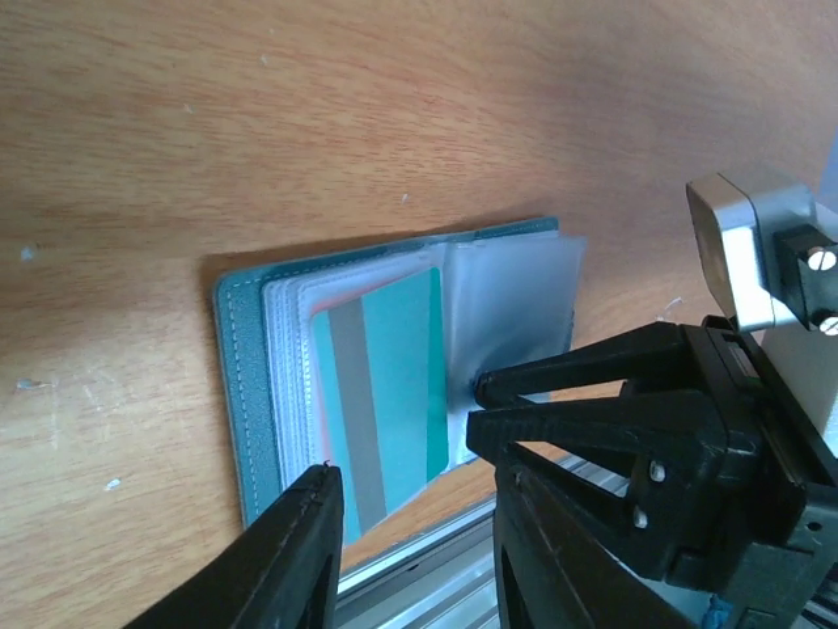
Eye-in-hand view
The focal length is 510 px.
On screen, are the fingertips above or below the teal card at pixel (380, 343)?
Below.
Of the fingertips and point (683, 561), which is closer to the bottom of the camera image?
Point (683, 561).
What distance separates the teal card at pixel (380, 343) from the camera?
16.2 cm.
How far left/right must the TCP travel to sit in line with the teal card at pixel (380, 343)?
Left 1.3 cm.
